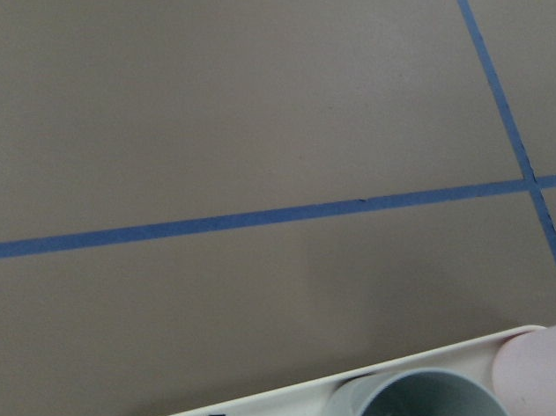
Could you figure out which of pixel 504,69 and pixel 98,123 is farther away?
Pixel 504,69
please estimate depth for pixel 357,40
Approx. 33.4 centimeters
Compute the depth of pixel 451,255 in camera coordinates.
Approx. 28.2 centimeters
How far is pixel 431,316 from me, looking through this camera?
Approx. 26.5 centimeters
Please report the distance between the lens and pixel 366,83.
Approx. 32.1 centimeters
